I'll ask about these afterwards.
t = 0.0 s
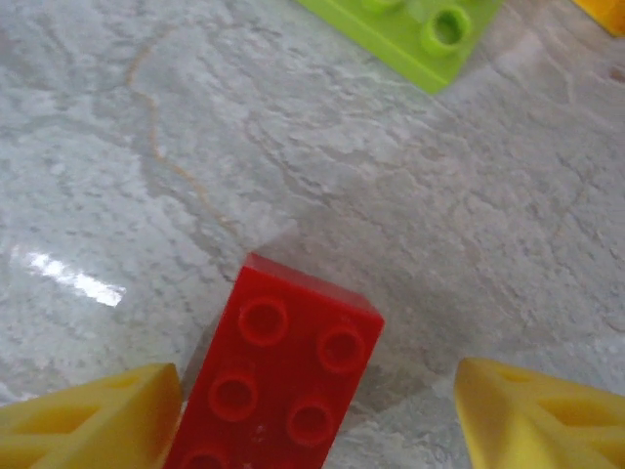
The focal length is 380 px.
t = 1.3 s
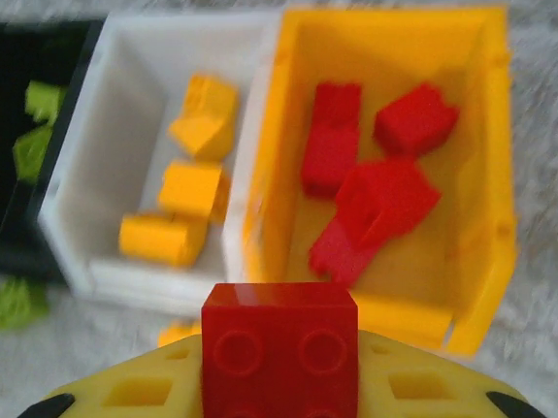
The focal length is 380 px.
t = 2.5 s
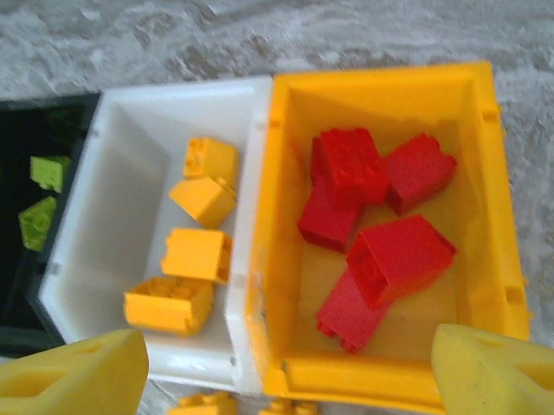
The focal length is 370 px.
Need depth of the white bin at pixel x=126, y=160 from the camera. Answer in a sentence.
The depth of the white bin at pixel x=126, y=160 is 0.258 m.

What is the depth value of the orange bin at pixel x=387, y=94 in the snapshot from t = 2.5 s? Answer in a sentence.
The distance from the camera to the orange bin at pixel x=387, y=94 in the snapshot from t = 2.5 s is 0.208 m.

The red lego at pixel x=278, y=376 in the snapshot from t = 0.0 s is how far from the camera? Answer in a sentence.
The z-distance from the camera to the red lego at pixel x=278, y=376 in the snapshot from t = 0.0 s is 0.076 m.

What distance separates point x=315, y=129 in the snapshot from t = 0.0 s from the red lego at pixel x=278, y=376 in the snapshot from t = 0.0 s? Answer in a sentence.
As the crow flies, point x=315, y=129 in the snapshot from t = 0.0 s to the red lego at pixel x=278, y=376 in the snapshot from t = 0.0 s is 0.057 m.

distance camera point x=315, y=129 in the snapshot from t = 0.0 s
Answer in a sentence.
Looking through the camera, point x=315, y=129 in the snapshot from t = 0.0 s is about 0.092 m away.

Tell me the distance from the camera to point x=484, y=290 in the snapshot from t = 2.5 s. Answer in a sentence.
From the look of it, point x=484, y=290 in the snapshot from t = 2.5 s is 0.171 m from the camera.

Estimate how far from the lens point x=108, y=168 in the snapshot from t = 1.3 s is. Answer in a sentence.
Point x=108, y=168 in the snapshot from t = 1.3 s lies at roughly 0.250 m from the camera.

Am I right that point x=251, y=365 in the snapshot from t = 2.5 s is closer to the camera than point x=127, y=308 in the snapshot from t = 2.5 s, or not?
Yes.

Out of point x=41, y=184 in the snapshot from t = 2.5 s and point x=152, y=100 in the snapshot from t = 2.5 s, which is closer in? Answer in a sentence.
Between point x=41, y=184 in the snapshot from t = 2.5 s and point x=152, y=100 in the snapshot from t = 2.5 s, the one closer to the camera is point x=152, y=100 in the snapshot from t = 2.5 s.

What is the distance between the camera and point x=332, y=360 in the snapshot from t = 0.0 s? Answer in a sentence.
Point x=332, y=360 in the snapshot from t = 0.0 s is at a depth of 0.076 m.

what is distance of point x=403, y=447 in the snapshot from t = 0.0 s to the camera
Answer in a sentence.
Seen from the camera, point x=403, y=447 in the snapshot from t = 0.0 s lies at a depth of 0.102 m.

